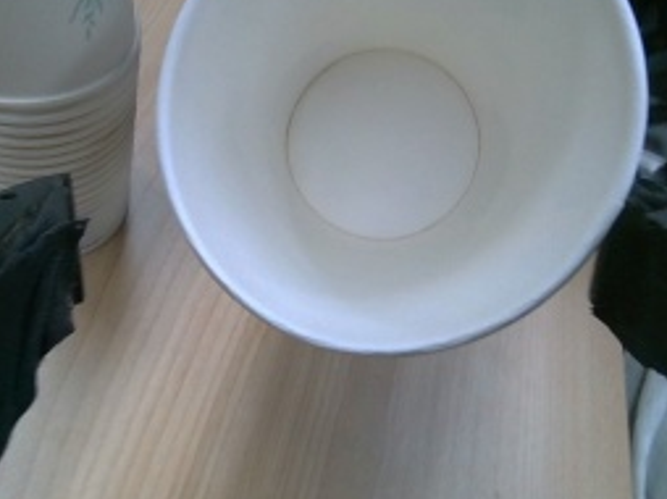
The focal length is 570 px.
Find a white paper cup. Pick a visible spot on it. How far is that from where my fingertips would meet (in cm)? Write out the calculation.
Where the fingertips would meet: at (326, 230), depth ≈ 11.4 cm
White paper cup: at (403, 85), depth ≈ 14.1 cm
Forward = object depth - fingertip depth = 14.1 - 11.4 = 2.7 cm
Right of the fingertips ≈ 2.1 cm
Down from the fingertips ≈ -3.4 cm
Distance = sqrt(forward^2 + right^2 + down^2) = sqrt(2.7^2 + 2.1^2 + (-3.4)^2) = 4.8 cm
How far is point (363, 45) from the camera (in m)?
0.14
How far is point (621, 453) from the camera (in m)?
0.26
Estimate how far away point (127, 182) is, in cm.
24.5
